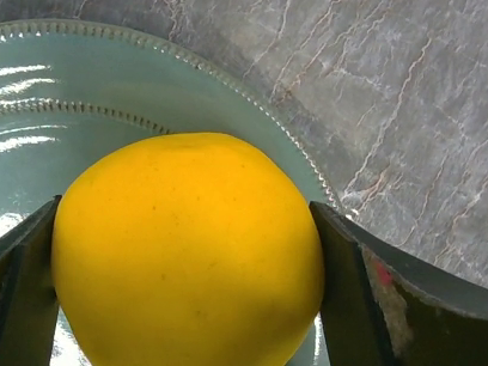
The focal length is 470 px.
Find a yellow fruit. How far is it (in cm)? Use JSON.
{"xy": [188, 268], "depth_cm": 10.8}
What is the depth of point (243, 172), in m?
0.122
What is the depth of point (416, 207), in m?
0.197
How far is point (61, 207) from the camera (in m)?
0.127
